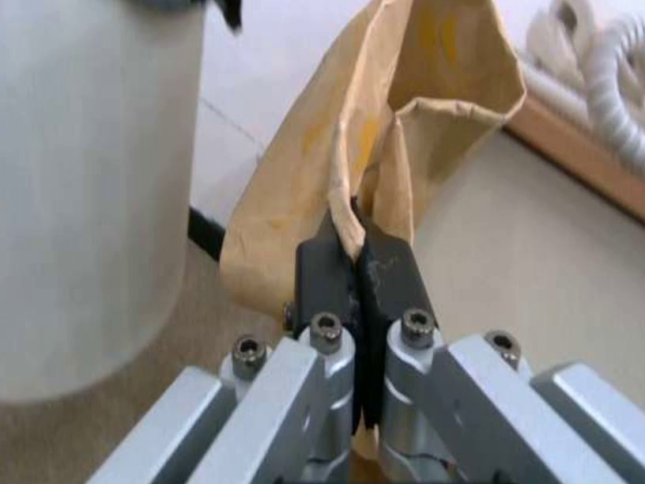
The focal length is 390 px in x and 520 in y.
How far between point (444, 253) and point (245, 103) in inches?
18.21

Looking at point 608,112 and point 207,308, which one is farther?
point 207,308

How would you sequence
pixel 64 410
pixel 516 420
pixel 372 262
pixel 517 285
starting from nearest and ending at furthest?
pixel 516 420 → pixel 372 262 → pixel 517 285 → pixel 64 410

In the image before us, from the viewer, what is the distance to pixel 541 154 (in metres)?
0.219

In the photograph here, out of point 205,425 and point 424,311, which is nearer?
point 205,425

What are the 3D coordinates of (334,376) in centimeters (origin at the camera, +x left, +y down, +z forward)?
(-0.3, 2.3, 8.7)

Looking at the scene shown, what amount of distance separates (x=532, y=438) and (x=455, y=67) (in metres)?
0.167

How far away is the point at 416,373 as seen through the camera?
86mm

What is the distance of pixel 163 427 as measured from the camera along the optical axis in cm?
6.8

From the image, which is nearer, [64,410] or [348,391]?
[348,391]

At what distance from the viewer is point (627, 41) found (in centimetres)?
19.9

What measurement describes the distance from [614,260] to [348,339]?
207 mm

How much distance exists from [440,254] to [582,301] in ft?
0.276

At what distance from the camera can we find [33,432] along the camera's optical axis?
16.70 inches

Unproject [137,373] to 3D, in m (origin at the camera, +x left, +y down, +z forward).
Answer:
(0.255, 0.136, 0.525)

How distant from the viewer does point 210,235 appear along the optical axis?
718 mm

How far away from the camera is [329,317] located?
94 millimetres

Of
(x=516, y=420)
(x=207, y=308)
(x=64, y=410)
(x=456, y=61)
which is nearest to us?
(x=516, y=420)

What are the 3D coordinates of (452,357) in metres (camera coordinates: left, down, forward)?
(-0.026, 0.017, 0.078)

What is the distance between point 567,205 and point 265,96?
1.601 ft

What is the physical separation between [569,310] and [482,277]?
0.170 feet

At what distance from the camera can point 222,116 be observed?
0.650m

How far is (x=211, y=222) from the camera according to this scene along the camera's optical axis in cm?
71.4
